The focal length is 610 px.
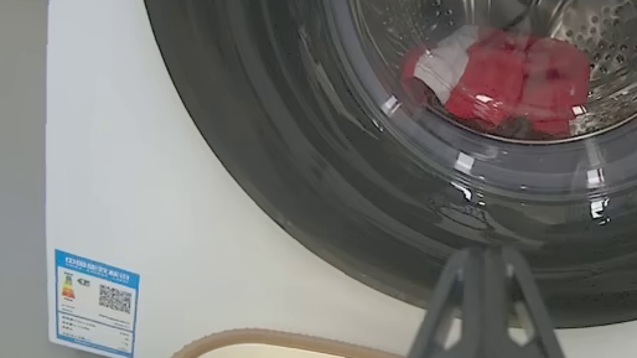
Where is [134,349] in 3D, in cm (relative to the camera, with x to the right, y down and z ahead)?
(-15.2, 14.8, 58.8)

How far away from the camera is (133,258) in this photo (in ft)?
1.72

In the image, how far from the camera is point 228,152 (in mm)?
409

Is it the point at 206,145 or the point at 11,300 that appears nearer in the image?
the point at 206,145

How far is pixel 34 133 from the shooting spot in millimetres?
848

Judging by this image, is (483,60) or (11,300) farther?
(11,300)

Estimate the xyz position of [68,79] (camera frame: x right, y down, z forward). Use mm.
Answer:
(-159, -66, 453)

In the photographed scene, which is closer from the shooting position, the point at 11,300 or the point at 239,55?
the point at 239,55

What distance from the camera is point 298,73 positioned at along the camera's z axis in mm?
384

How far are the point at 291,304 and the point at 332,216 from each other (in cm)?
13.2

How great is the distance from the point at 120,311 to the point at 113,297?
1.5cm

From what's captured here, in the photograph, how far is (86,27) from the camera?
42.8 cm

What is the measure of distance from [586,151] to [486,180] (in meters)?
0.08

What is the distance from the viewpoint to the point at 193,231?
0.49 m

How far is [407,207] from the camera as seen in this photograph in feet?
1.33

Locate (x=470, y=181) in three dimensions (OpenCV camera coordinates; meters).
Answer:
(0.105, 0.003, 0.419)

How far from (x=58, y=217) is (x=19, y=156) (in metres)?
0.33

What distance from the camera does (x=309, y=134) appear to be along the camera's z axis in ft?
1.29

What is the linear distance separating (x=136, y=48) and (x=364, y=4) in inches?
5.74

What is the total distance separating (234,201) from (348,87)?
0.420 feet

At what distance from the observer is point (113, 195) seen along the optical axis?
0.49 meters
